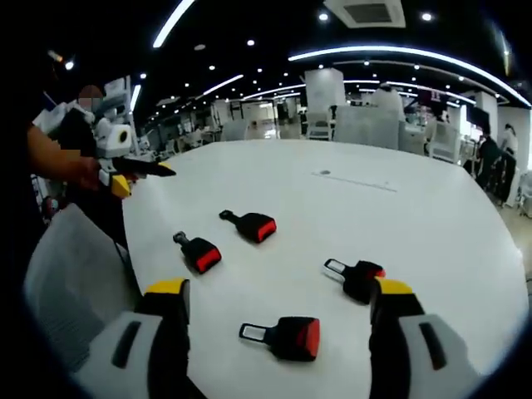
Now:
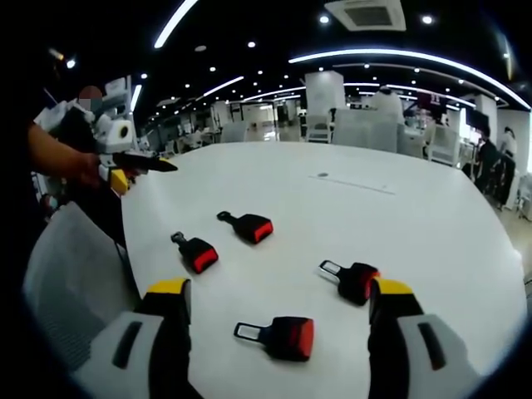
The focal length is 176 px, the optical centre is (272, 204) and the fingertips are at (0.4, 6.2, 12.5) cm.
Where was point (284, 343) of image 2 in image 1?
[291, 343]
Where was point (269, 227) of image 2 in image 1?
[273, 226]
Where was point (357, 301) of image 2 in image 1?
[362, 299]
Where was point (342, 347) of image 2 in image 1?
[346, 346]
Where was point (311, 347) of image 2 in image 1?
[317, 347]
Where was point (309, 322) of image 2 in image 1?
[315, 322]
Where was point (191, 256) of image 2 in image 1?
[194, 256]
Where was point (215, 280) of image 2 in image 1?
[219, 280]
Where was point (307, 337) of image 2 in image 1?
[313, 337]
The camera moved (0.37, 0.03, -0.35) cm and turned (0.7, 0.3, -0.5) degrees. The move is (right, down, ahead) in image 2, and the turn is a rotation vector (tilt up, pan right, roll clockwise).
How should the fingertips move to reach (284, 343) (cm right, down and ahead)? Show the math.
Same point in image 1: (291, 343)
Lens distortion: too large to triangulate
Estimated depth: about 13.3 cm
Right of the camera: about 1.2 cm
Down from the camera: about 13.5 cm
Offset = (right, down, depth) - fingertips = (1.2, 13.5, 13.3) - (0.4, 6.2, 12.5) = (0.8, 7.3, 0.8) cm
Between the fingers? no
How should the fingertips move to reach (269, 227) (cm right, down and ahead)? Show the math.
Same point in image 1: (273, 226)
Lens distortion: small
With the camera's turn undone = (273, 226) rotated by (-0.7, -0.3, 0.5) degrees = (272, 228)
Shift in x = 272 - 269 = 3 px, too small to triangulate
Estimated depth: about 32.1 cm
Right of the camera: about -0.4 cm
Down from the camera: about 4.1 cm
Offset = (right, down, depth) - fingertips = (-0.4, 4.1, 32.1) - (0.4, 6.2, 12.5) = (-0.8, -2.1, 19.6) cm
Between the fingers? no
